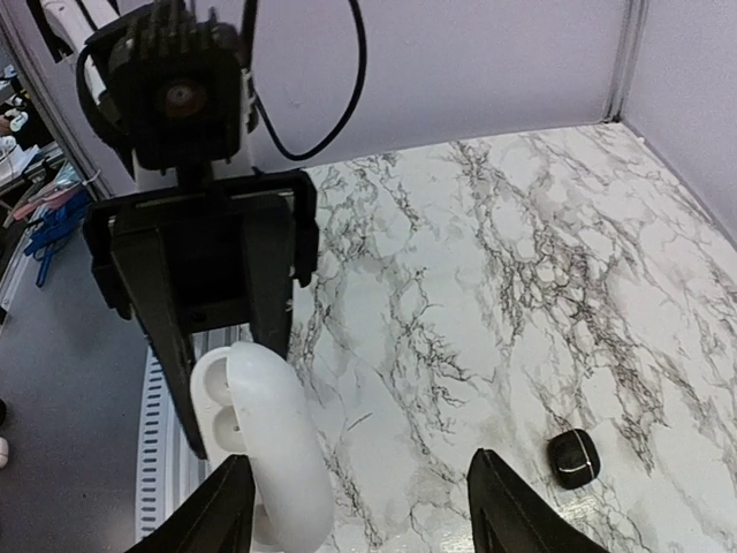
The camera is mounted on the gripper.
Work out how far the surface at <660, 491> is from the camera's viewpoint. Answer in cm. 26.0 cm
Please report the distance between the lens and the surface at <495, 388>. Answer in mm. 360 mm
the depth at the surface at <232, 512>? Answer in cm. 7.7 cm
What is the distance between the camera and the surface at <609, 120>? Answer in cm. 66.8 cm
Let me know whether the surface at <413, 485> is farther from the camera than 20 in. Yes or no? no
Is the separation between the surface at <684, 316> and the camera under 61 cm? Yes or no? yes
